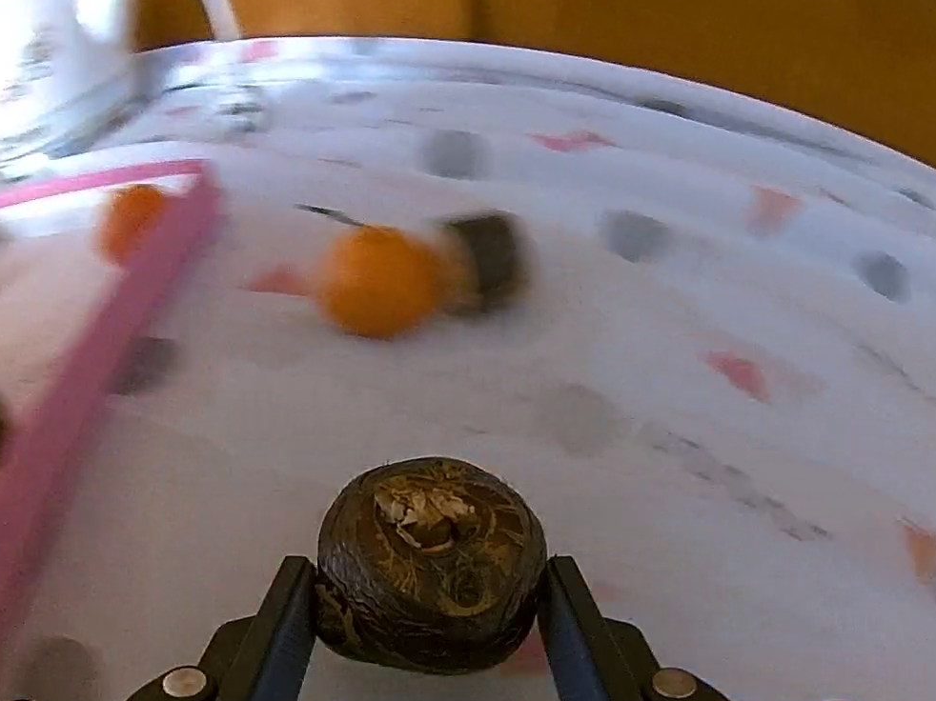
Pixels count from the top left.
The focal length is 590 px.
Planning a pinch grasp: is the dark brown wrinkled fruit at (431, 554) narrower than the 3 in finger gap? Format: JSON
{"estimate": true}
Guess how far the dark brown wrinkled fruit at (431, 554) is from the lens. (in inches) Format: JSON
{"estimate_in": 4.0}
